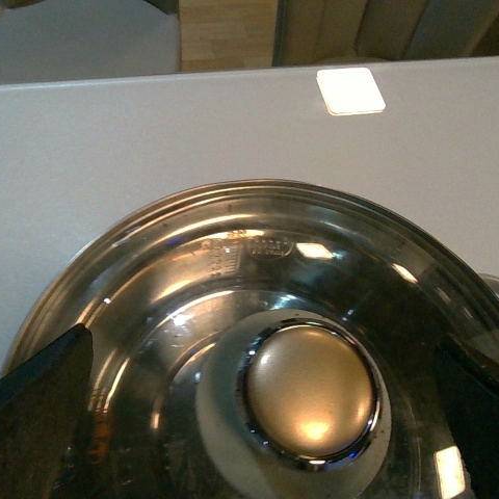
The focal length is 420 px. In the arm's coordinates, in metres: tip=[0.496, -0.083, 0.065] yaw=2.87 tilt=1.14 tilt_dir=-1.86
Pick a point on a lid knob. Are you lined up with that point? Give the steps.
Lid knob: at (310, 390)
Where the gripper would land if lowered vertically: (247, 384)
Offset right in the image ≈ 0.018 m
Offset up in the image ≈ -0.002 m
Image right, in the arm's axes = (cos(yaw), sin(yaw)) = (cos(2.87), sin(2.87)) = (-0.963, 0.268)
Image up, in the arm's axes = (-sin(yaw), cos(yaw)) = (-0.268, -0.963)
Move = offset right · image right + offset up · image up = 0.018 · (-0.963, 0.268) + (-0.002) · (-0.268, -0.963) = (-0.017, 0.007) m
Target = tip + move = (0.496, -0.083) + (-0.017, 0.007) = (0.479, -0.076) m
Length of the move = √((-0.017)² + 0.007²) = 0.018 m
Lined up (within 0.02 m)? 0.018 < 0.02, so yes
